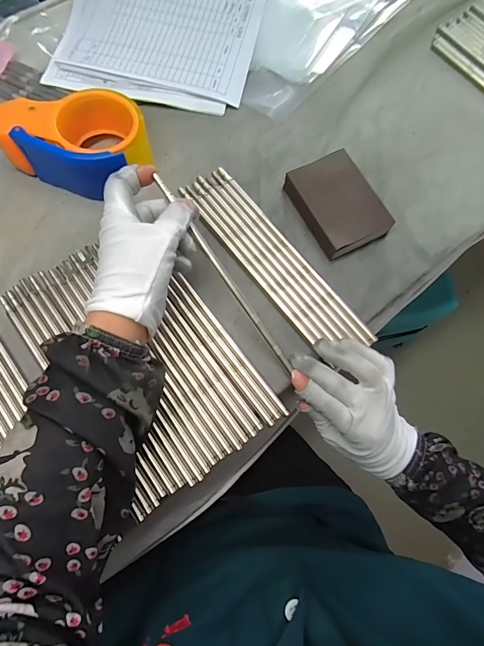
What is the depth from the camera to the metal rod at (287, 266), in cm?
35.0
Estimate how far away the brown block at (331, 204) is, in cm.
35.5
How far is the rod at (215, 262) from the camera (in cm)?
30.3
